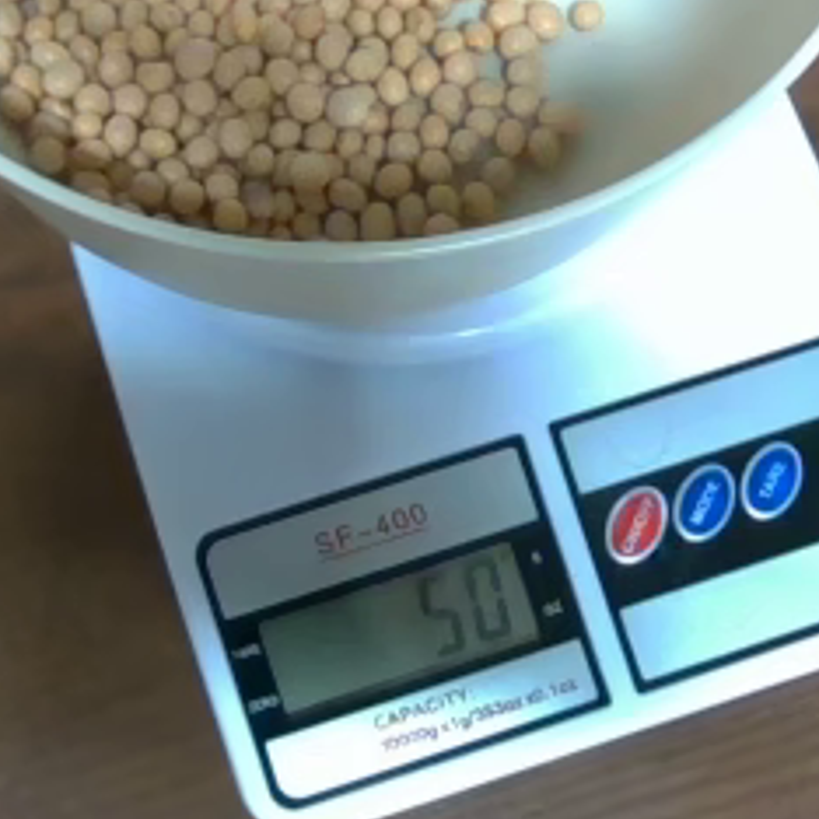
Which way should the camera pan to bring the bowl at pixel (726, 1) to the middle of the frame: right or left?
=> Right
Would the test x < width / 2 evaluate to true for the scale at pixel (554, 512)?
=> No
